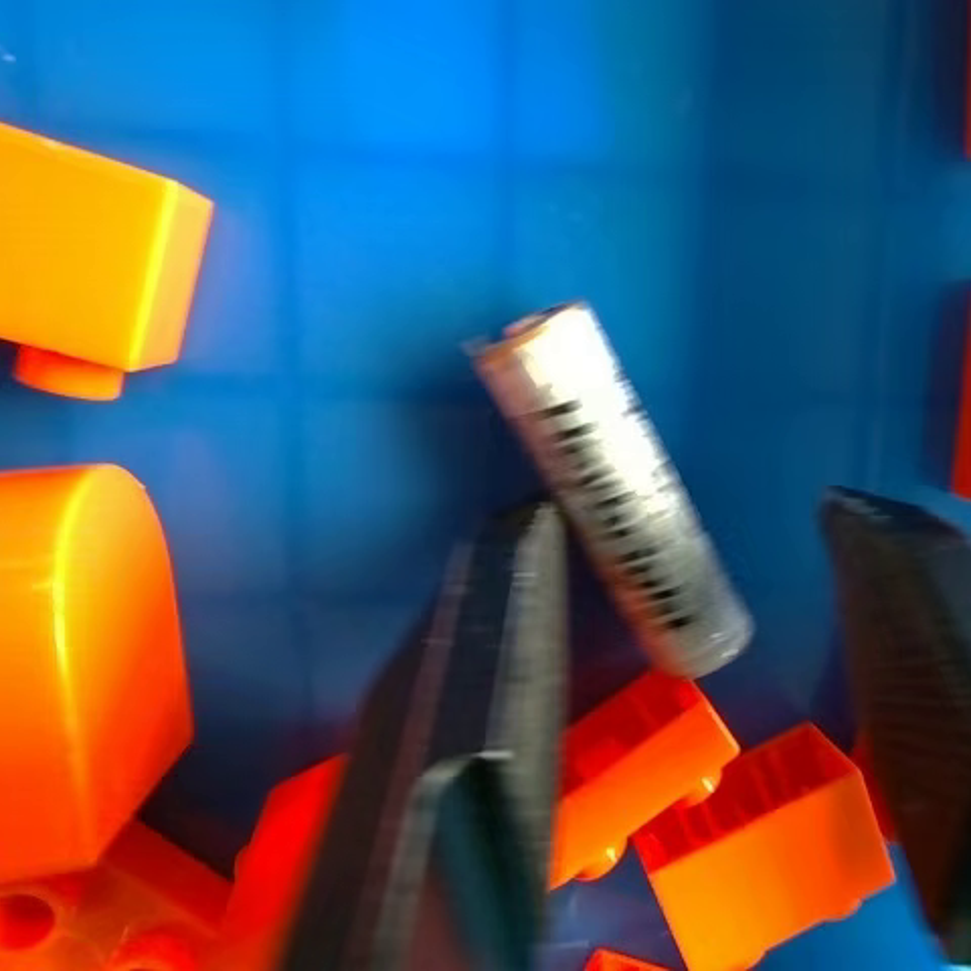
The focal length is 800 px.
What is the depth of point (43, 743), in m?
0.075
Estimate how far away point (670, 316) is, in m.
0.105
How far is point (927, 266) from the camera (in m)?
0.109
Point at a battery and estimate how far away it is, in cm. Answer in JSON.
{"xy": [555, 375], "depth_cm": 9.0}
